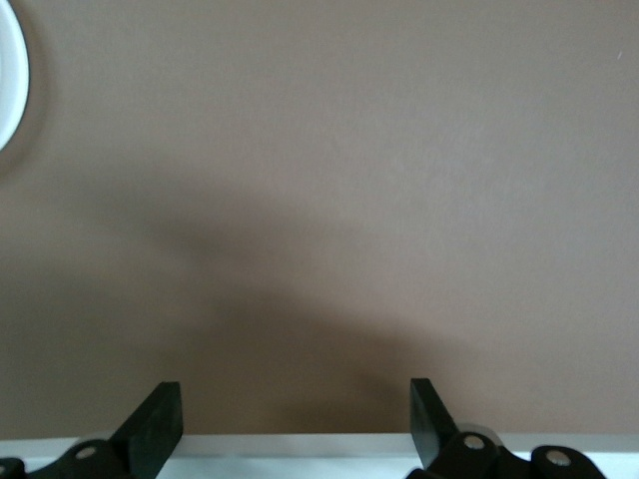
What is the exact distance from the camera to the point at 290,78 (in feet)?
0.840

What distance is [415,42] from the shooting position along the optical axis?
0.251 metres

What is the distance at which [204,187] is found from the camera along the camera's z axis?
0.268m

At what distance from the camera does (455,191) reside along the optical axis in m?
0.264

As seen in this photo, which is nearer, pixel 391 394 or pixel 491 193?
pixel 491 193

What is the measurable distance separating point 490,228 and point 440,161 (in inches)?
2.29

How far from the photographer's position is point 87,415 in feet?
0.973

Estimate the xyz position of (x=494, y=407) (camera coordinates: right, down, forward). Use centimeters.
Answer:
(12.8, 12.2, 28.6)

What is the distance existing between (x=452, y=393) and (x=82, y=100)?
33.5cm

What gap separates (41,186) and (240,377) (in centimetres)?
19.7

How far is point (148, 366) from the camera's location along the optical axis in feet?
0.949

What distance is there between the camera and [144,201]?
0.887 feet

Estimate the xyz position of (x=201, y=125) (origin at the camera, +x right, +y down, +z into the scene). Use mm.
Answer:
(-83, -81, 262)

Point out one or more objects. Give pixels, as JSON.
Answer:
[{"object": "white C-shaped ring", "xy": [10, 90]}]

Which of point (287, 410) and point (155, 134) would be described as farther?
point (287, 410)

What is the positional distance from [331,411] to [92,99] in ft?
0.918

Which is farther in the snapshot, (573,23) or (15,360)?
(15,360)

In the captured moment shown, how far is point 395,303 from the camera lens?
0.909ft
